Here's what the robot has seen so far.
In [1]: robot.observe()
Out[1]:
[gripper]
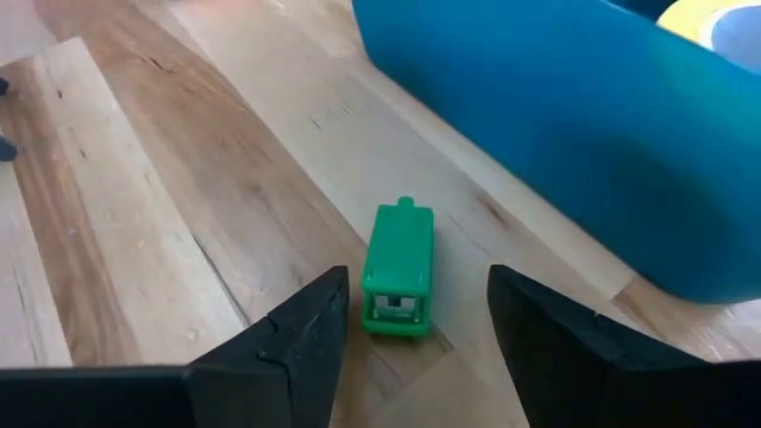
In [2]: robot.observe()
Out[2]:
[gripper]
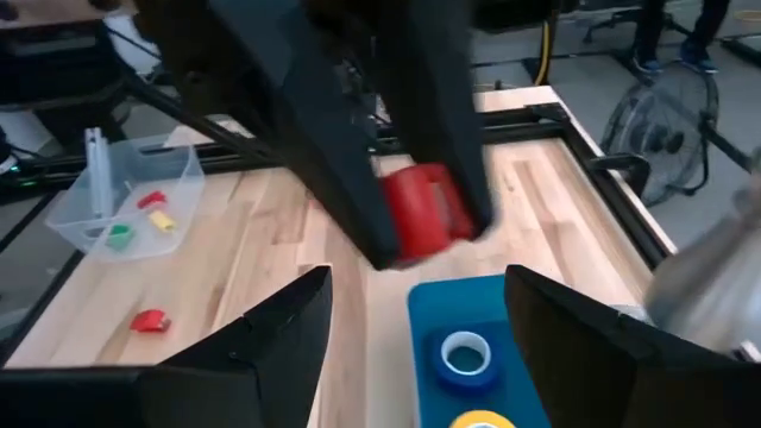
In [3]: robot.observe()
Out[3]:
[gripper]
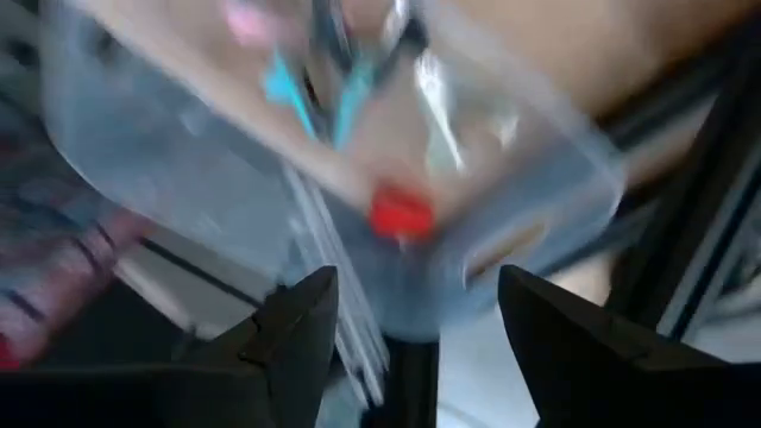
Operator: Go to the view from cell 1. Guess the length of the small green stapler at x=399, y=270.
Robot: approx. 1.6 in
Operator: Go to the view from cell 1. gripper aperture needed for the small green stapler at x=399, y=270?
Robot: approx. 0.7 in
